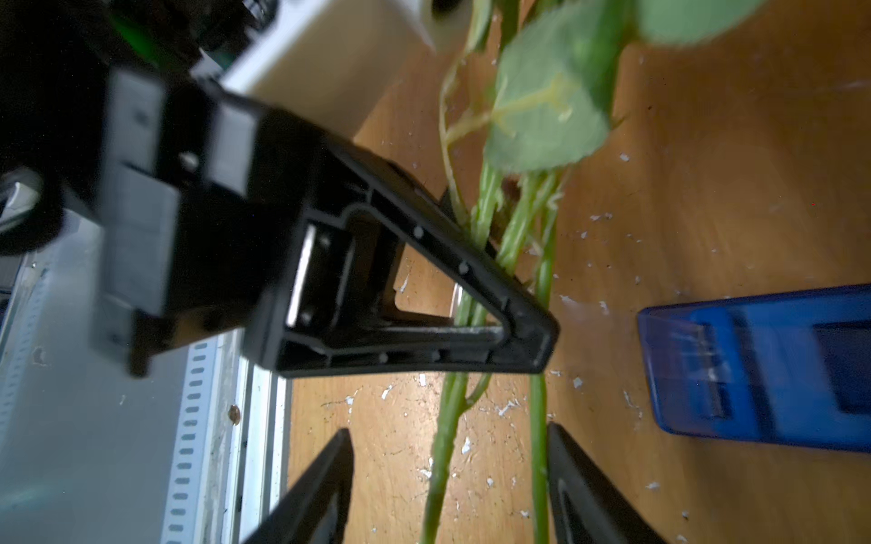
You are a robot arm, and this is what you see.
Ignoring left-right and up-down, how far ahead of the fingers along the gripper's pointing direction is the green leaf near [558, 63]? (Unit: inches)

0.7

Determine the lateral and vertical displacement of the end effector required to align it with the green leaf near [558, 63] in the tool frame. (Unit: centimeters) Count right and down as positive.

[2.6, -9.6]

